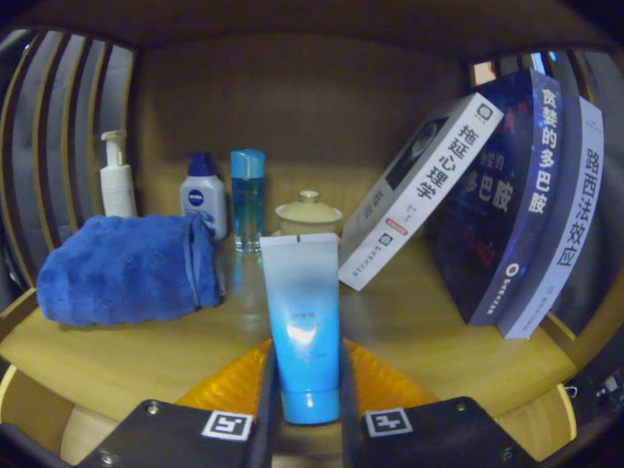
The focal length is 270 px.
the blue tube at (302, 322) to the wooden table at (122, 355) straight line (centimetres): 15
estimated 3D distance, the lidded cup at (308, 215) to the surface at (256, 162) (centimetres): 9
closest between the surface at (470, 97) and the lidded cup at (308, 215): surface at (470, 97)
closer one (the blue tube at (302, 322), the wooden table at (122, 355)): blue tube
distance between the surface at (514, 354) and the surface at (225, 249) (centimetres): 36
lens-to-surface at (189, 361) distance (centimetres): 16
